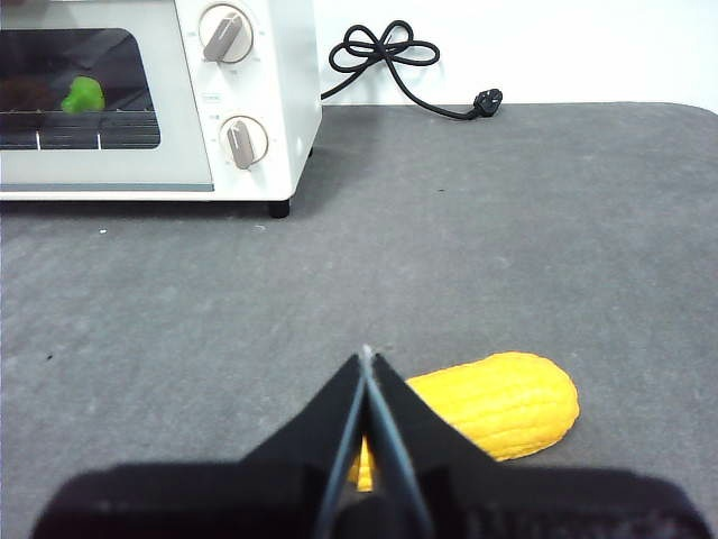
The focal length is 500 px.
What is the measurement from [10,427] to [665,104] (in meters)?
0.81

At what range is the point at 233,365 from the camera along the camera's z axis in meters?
0.30

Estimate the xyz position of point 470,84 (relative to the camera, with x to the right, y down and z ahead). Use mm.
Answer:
(145, -260, 718)

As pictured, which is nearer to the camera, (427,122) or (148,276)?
(148,276)

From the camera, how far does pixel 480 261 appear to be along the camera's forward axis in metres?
0.39

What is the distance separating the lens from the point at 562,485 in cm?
5.5

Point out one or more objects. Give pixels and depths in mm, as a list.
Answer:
- yellow corn cob (493, 405): 224 mm

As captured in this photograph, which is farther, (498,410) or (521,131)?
(521,131)

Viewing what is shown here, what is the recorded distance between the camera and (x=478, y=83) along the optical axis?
71.7 cm

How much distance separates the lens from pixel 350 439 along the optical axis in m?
0.10

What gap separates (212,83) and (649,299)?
34.1cm

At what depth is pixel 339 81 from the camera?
0.69 meters

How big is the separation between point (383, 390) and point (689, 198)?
0.48m

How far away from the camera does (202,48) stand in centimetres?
35.3

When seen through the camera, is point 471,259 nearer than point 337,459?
No

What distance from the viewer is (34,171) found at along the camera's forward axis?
41.4 centimetres

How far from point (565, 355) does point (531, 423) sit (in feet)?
0.30

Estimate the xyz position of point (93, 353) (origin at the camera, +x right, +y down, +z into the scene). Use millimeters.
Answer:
(-167, 52, 310)
